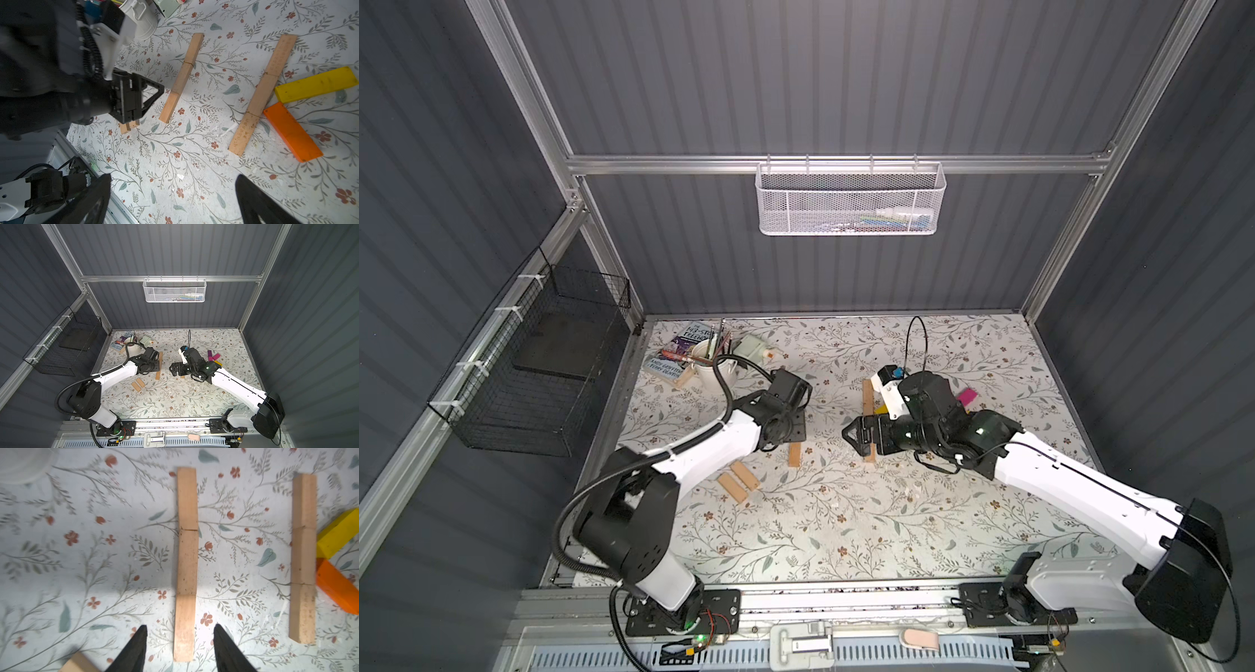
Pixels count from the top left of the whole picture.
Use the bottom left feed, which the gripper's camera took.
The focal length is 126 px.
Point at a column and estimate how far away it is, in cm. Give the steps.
Position in the image: (186, 564)
Edge pixels: (177, 564), (197, 564)
Size in pixels = 197 - 177 = 20 px
Real size ≈ 2.5 cm
Depth = focal length · real size / size in pixels = 126 · 2.5 / 20 = 15.8 cm
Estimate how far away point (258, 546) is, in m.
0.181
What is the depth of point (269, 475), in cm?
18.7
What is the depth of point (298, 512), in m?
0.181
